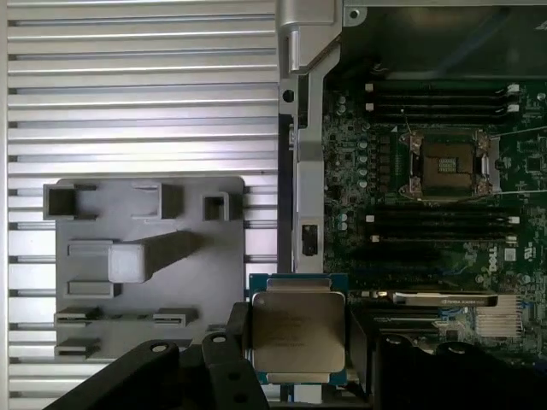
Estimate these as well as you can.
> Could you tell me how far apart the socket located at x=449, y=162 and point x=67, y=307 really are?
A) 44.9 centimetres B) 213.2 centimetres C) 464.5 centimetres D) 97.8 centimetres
A
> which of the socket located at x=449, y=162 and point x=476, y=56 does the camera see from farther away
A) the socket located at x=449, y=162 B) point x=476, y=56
A
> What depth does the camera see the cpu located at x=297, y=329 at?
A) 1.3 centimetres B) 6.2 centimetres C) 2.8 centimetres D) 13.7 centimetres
D
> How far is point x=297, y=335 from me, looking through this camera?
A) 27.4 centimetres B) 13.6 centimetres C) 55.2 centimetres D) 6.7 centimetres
B
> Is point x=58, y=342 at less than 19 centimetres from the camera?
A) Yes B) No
B
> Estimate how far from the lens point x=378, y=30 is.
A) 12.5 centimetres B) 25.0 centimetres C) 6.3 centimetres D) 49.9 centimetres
B
